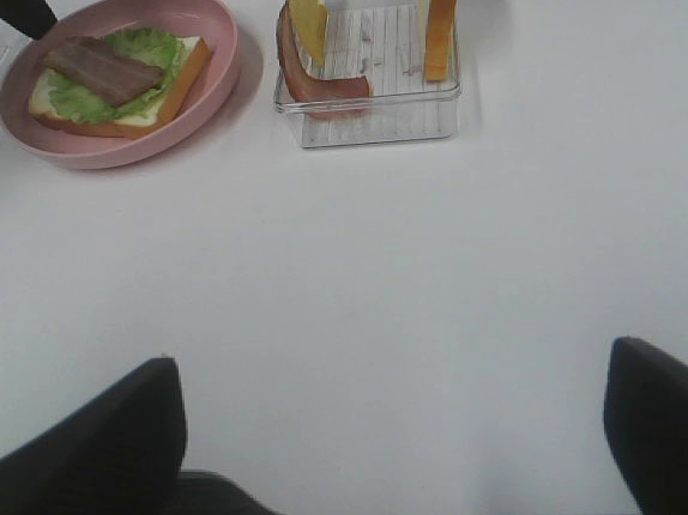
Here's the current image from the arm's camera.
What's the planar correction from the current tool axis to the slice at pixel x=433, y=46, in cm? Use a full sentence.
In the wrist camera view, aligning the jaws with the slice at pixel x=433, y=46 takes a move of 4.5 cm to the right and 4.4 cm up.

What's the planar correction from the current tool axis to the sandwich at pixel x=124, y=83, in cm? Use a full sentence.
In the wrist camera view, aligning the jaws with the sandwich at pixel x=124, y=83 takes a move of 19.9 cm to the left and 1.4 cm up.

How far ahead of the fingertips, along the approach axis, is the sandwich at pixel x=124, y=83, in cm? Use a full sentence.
The forward distance from the fingertips along the tool axis to the sandwich at pixel x=124, y=83 is 39.6 cm.

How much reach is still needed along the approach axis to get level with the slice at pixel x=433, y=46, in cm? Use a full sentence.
Along the gripper's pointing direction, the slice at pixel x=433, y=46 lies ahead of the fingertips by 37.4 cm.

